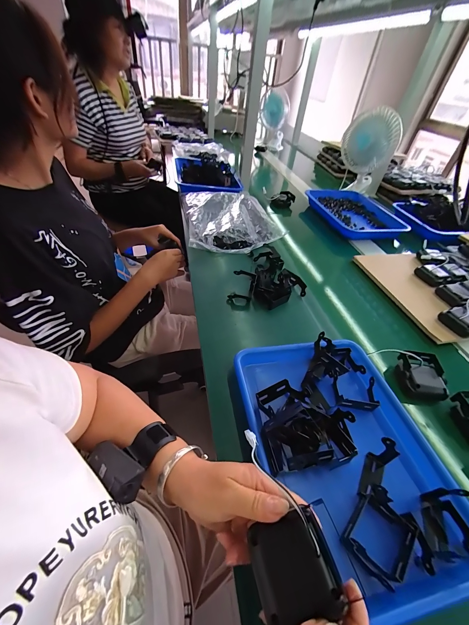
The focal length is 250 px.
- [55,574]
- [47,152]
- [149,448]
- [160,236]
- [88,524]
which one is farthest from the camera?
[160,236]

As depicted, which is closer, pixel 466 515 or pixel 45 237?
pixel 466 515

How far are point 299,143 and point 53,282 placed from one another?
2102 millimetres

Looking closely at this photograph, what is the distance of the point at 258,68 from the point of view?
32.24 inches

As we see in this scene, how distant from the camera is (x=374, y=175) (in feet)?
3.87

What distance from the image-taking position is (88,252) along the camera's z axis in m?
0.61

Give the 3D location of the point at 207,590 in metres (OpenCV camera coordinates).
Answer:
(-0.048, 0.496, 0.454)

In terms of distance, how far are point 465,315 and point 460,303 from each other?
56 millimetres

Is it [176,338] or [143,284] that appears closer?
[143,284]

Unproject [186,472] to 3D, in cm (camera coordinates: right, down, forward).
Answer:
(-5.0, 16.6, 26.4)

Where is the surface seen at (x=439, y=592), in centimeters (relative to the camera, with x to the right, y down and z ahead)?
(20.7, 28.3, 25.7)

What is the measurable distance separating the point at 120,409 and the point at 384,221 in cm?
111.8

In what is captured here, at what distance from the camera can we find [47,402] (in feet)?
0.71

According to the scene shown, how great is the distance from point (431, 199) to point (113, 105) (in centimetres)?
159.4

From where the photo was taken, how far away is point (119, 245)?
799mm

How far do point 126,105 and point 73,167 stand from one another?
0.43 meters

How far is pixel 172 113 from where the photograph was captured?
7.159 ft

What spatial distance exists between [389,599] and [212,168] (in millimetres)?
1277

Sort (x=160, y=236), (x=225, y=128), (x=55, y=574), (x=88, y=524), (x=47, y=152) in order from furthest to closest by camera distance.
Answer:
(x=225, y=128) > (x=160, y=236) > (x=47, y=152) > (x=88, y=524) > (x=55, y=574)

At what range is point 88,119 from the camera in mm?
1193

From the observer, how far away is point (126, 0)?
1.19 meters

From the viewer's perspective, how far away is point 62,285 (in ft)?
1.75
